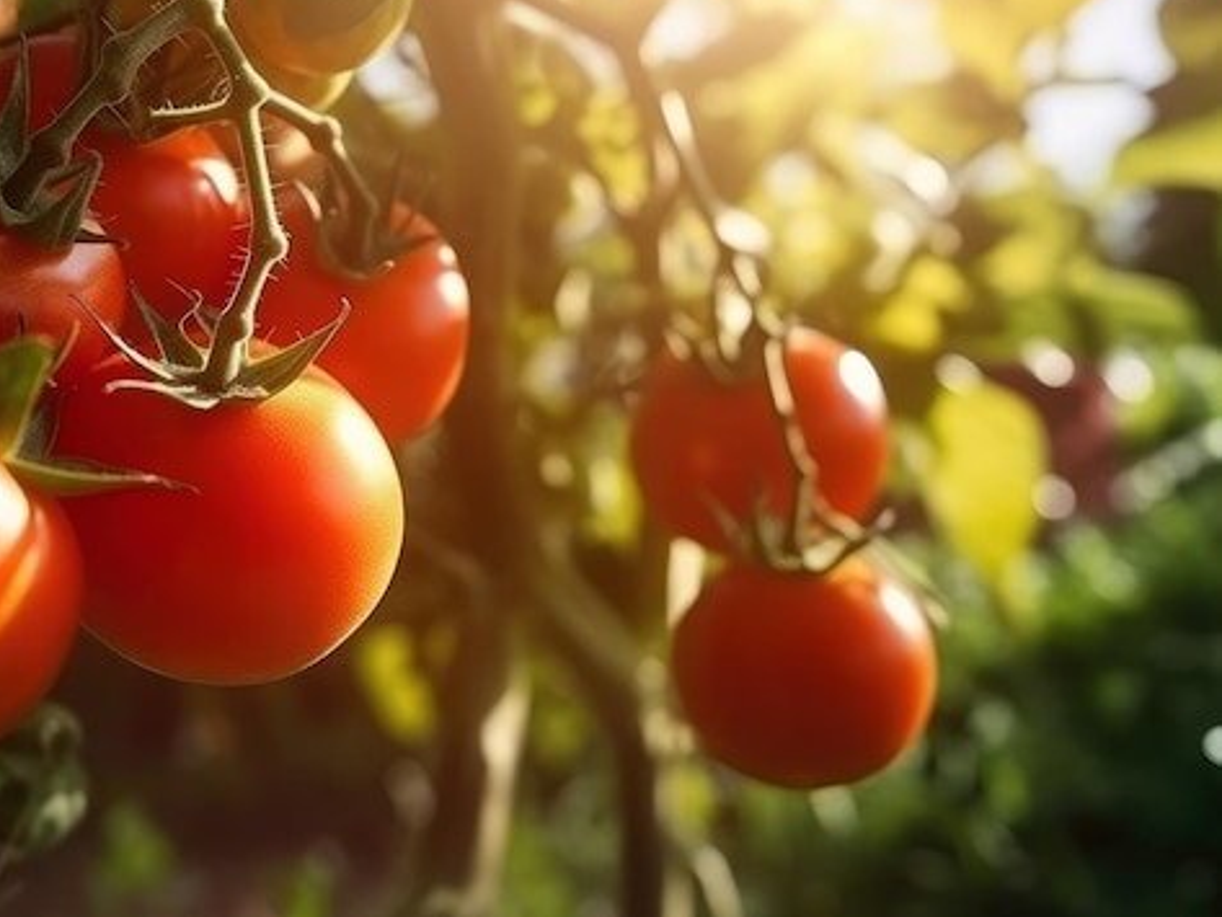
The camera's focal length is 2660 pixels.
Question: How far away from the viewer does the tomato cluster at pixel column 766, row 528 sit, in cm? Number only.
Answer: 63.2

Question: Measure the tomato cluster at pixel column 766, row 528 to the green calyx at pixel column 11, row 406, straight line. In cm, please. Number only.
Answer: 25.6

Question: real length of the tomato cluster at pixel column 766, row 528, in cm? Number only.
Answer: 10.2

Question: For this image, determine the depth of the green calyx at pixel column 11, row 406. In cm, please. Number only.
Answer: 42.5

